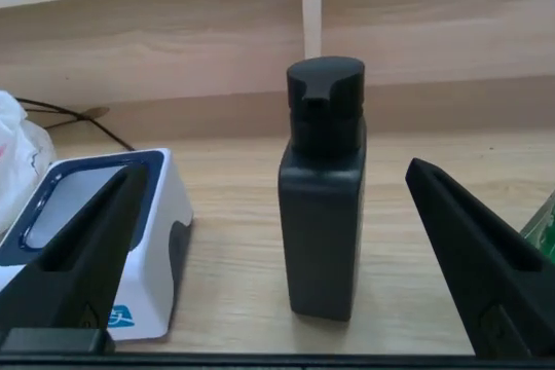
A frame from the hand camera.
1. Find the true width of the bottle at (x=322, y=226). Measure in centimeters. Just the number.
3.4
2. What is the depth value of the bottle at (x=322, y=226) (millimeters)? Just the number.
145
